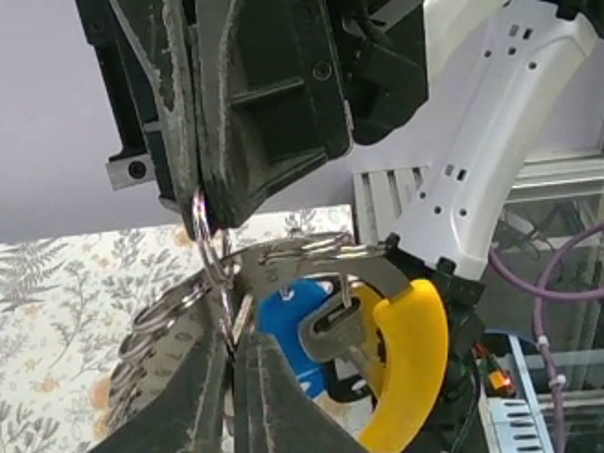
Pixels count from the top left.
how far is it the surface at 299,422 to the surface at 17,6
Roughly is fine.
0.75 meters
Straight-line distance, the surface at 11,367 to the surface at 194,442? Roughly is fine.
0.69 meters
Calculate the distance from the surface at 37,113 to the surface at 551,431. Roughly is fine.
0.63 meters
I need to know: is the surface at 11,367 over 1 meter from the camera?
no
